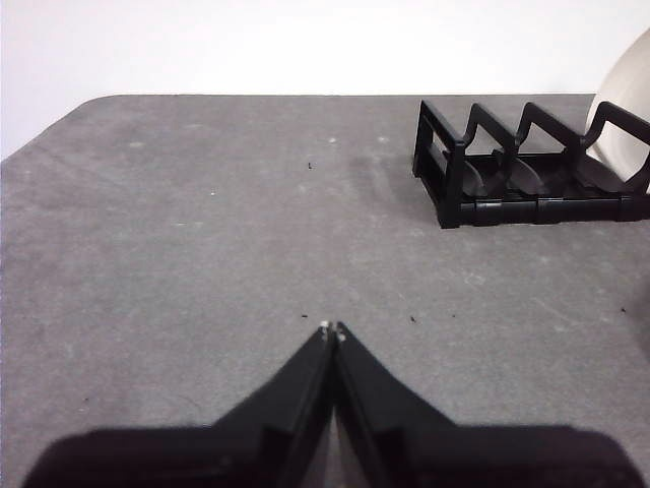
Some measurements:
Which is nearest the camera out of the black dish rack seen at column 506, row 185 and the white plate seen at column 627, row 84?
black dish rack
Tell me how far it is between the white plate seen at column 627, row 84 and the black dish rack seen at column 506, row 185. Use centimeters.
20.2
